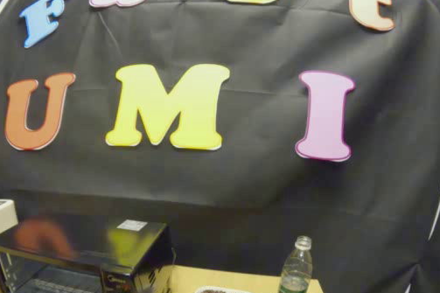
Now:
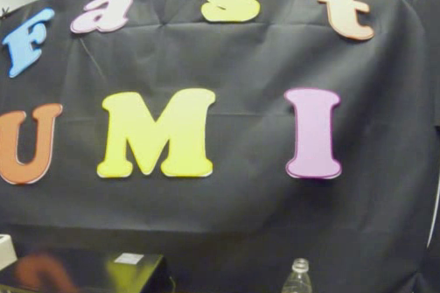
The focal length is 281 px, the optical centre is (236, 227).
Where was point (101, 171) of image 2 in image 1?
[110, 140]
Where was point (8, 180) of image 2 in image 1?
[15, 146]
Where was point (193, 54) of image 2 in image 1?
[211, 32]
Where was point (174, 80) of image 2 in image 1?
[190, 56]
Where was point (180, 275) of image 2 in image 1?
[181, 247]
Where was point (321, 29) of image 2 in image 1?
[341, 16]
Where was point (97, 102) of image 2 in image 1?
[110, 73]
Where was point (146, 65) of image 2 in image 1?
[163, 40]
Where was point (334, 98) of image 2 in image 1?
[349, 83]
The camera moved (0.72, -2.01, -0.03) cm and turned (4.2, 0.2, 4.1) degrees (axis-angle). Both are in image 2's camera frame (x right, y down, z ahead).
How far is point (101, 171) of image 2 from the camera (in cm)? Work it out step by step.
In image 1: (110, 140)
Lens distortion: too large to triangulate
Depth by eye ≈ 76.1 cm
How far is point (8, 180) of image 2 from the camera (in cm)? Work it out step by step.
In image 1: (15, 146)
Lens distortion: too large to triangulate
Depth by eye ≈ 72.6 cm
